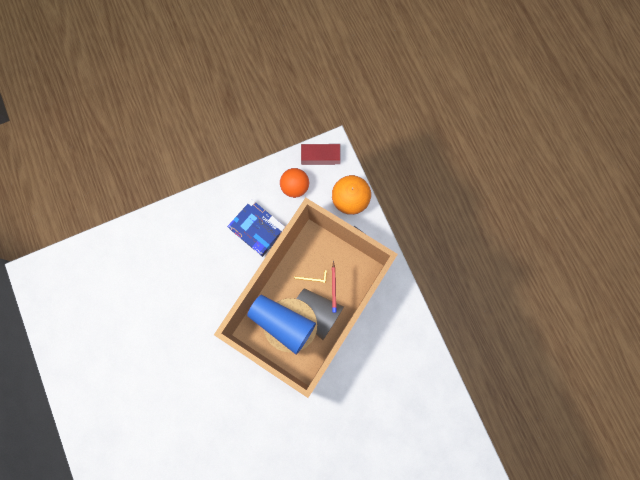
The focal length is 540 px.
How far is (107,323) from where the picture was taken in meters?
1.075

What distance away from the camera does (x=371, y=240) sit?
983 mm

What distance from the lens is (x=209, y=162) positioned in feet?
6.040

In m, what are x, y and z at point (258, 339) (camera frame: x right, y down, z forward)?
(-0.122, 0.197, 1.064)

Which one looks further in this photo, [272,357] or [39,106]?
[39,106]

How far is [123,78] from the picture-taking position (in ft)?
6.253

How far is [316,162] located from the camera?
44.19 inches

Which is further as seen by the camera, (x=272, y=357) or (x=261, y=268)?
(x=272, y=357)

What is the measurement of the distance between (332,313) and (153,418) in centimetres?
40.4

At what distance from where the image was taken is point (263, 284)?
41.84 inches

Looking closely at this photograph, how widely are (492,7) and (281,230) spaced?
54.68 inches

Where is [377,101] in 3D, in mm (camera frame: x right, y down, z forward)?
(201, -484, 1881)

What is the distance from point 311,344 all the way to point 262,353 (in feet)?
0.321

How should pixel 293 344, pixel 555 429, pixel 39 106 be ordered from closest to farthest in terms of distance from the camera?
pixel 293 344 < pixel 555 429 < pixel 39 106

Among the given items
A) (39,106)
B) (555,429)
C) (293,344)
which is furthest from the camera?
(39,106)

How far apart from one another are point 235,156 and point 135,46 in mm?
559

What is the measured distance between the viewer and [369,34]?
1.933 meters

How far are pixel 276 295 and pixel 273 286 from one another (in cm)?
1.9

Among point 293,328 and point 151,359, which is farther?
point 151,359

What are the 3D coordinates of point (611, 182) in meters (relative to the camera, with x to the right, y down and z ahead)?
(0.984, -0.194, 1.816)

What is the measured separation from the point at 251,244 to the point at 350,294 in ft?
0.729

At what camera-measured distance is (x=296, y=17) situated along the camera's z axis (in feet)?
6.393

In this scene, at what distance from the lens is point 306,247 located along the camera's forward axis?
3.609 ft
